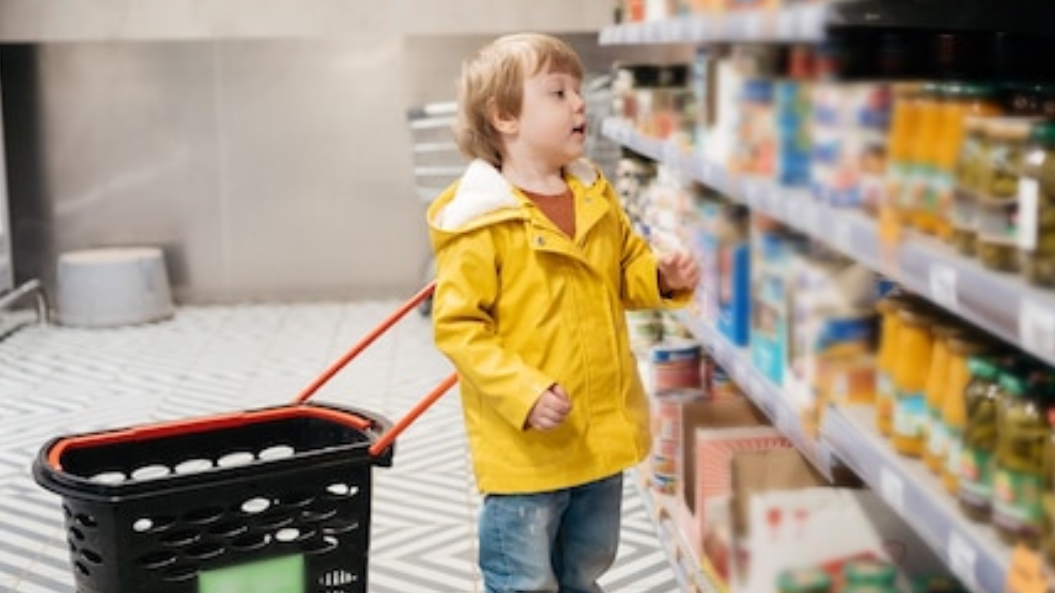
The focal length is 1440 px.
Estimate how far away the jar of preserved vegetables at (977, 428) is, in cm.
195.3
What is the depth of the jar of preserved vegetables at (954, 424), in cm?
203.5
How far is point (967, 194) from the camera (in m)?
1.948
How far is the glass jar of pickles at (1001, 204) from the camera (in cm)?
186.4
